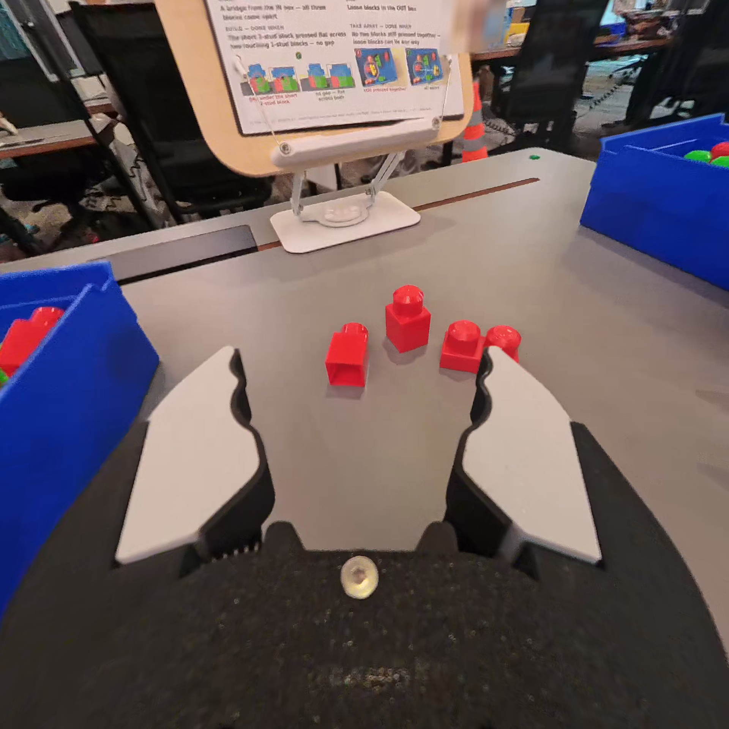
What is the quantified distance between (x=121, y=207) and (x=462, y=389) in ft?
8.39

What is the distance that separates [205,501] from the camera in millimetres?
64

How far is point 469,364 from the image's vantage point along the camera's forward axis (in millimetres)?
267

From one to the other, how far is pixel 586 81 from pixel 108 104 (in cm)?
648.0

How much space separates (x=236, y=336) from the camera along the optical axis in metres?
0.33

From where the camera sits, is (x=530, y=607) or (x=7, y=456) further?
(x=7, y=456)

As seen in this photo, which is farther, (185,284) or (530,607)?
(185,284)

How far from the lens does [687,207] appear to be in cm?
32.5

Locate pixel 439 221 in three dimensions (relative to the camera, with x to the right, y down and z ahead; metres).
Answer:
(0.120, -0.228, 0.487)

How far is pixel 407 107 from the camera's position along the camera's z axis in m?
0.38

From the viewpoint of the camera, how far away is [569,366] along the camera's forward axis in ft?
0.89

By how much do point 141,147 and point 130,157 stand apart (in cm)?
110.7

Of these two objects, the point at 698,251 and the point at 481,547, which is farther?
the point at 698,251

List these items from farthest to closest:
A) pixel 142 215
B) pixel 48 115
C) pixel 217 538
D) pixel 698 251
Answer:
pixel 48 115 → pixel 142 215 → pixel 698 251 → pixel 217 538

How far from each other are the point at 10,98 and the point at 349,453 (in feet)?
10.11

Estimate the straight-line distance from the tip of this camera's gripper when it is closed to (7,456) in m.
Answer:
0.19

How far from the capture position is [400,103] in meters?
0.37

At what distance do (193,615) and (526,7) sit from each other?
12.015 ft

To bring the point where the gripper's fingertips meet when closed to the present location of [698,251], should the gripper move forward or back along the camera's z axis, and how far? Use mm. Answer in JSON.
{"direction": "forward", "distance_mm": 189}

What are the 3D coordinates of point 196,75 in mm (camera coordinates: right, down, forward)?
(-170, -293, 310)

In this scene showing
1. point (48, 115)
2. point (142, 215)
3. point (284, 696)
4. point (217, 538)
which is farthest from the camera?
point (48, 115)

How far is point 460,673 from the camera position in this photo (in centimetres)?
4.0

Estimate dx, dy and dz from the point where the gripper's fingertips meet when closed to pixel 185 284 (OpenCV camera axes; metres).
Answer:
(-0.240, -0.099, 0.269)

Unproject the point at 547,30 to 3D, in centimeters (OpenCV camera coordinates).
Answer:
(115.5, -210.6, 192.9)

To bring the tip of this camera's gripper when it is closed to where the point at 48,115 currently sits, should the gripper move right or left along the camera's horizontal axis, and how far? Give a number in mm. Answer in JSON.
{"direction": "left", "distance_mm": 1946}

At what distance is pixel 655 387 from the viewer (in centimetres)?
25.0

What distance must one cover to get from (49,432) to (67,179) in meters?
2.57
